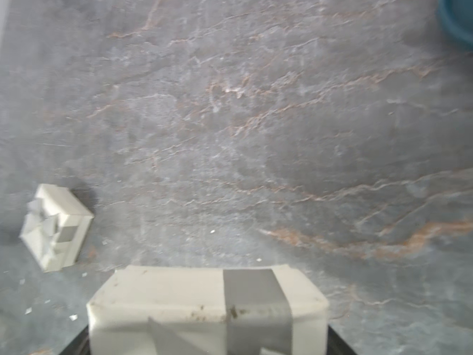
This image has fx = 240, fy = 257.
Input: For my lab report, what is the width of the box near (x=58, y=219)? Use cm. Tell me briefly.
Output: The box near (x=58, y=219) has a width of 7.8 centimetres.
